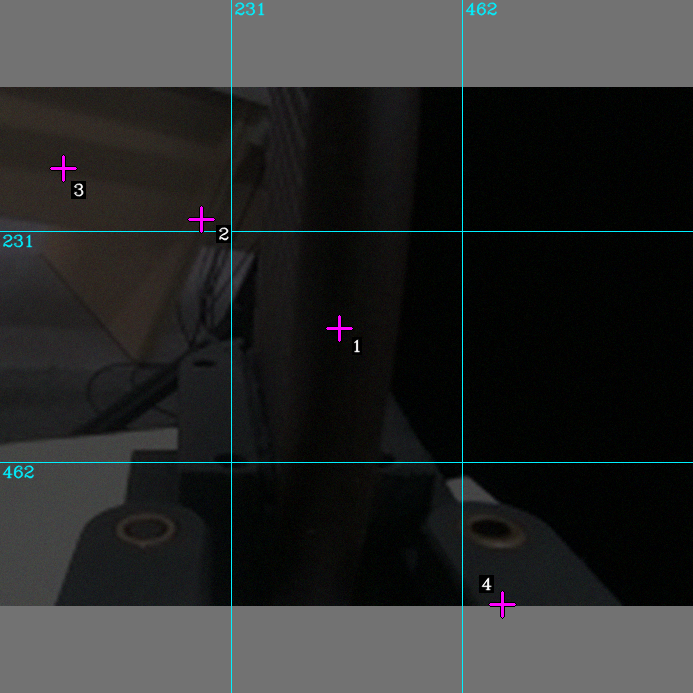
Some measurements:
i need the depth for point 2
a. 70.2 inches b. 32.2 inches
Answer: a
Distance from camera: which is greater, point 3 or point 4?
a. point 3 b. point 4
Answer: a
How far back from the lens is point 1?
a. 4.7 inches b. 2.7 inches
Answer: b
